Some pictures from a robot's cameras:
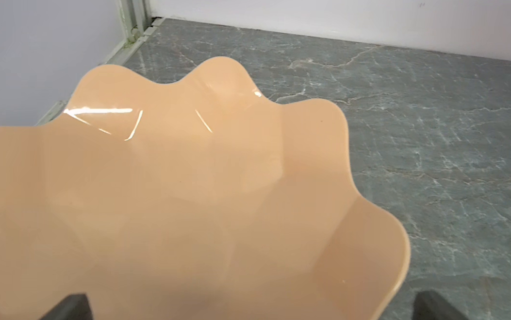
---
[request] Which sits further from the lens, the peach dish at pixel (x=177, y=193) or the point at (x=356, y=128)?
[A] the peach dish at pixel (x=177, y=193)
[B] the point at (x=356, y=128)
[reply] [B]
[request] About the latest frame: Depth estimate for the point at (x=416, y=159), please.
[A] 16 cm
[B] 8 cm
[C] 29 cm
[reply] [C]
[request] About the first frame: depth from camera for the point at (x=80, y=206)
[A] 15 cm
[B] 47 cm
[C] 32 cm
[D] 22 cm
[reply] [D]
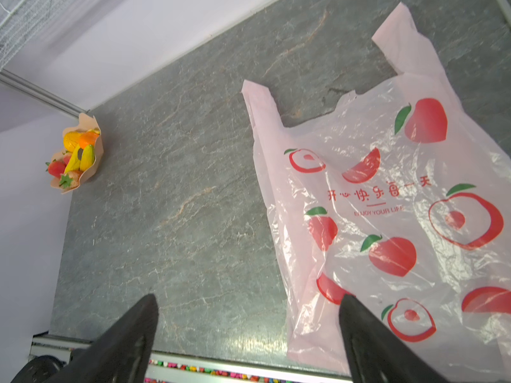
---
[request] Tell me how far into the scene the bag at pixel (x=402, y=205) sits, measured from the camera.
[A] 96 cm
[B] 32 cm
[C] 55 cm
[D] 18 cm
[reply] [B]
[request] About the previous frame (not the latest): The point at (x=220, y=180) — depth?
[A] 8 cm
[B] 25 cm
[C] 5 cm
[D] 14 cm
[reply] [B]
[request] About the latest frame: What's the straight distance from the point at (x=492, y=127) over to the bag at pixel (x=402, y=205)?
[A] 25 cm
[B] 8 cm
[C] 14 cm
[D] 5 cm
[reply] [C]
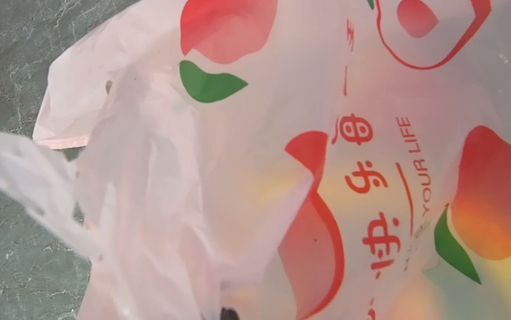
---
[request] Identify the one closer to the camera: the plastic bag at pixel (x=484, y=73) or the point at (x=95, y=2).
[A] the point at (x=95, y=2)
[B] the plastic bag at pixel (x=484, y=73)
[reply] [B]
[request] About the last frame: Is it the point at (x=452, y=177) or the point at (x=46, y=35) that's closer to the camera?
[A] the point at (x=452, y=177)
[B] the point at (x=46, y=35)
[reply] [A]
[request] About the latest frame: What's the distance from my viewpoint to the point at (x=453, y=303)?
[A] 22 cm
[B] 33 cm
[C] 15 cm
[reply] [A]
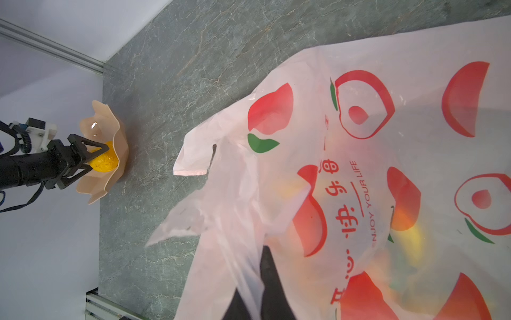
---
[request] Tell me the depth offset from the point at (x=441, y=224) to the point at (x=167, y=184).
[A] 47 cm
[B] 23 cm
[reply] [B]
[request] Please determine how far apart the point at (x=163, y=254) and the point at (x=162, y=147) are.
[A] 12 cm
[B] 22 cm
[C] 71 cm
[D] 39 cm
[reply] [B]
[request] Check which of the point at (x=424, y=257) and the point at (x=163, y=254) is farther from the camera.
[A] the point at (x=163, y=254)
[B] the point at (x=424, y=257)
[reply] [A]
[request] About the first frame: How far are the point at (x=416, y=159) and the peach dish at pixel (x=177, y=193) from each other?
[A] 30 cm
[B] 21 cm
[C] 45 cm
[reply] [B]
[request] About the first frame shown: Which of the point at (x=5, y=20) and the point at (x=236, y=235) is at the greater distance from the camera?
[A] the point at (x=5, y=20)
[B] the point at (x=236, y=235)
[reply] [A]
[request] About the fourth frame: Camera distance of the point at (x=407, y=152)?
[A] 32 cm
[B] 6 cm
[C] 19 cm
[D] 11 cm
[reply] [C]
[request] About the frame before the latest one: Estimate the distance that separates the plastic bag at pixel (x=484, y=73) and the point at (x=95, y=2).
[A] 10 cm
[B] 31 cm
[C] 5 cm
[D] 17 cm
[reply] [B]
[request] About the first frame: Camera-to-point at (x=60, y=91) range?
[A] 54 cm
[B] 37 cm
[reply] [B]
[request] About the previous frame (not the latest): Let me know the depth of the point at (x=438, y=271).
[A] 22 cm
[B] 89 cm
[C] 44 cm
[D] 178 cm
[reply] [A]
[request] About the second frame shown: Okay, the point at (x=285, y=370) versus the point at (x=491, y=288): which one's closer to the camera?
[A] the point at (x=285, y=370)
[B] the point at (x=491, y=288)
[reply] [B]
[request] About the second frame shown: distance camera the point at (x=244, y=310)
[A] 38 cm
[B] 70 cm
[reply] [A]
